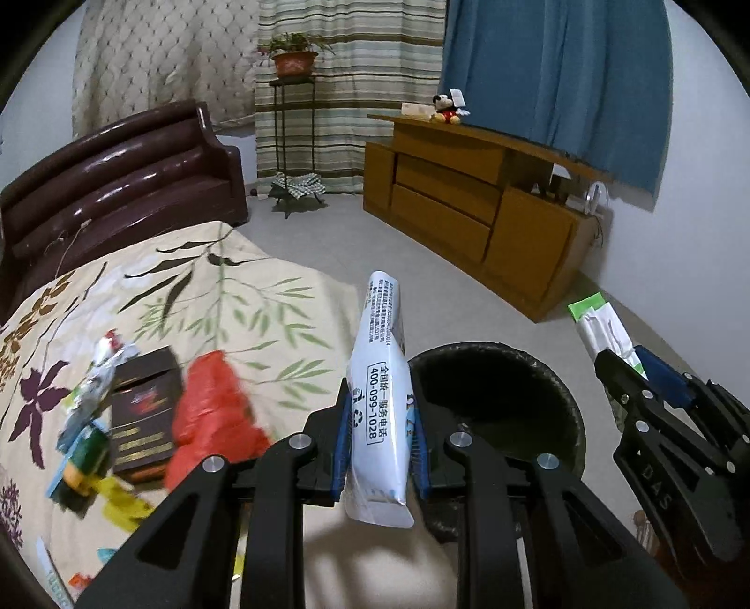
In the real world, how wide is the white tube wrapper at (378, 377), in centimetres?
2.3 centimetres or so.

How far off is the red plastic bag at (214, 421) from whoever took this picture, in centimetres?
Close to 11.2 centimetres.

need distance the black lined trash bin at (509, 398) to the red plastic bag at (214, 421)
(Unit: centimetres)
Around 36.8 centimetres.

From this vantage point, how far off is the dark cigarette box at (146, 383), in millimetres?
I'd say 139 millimetres.

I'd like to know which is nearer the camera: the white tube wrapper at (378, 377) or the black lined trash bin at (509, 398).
The white tube wrapper is closer.

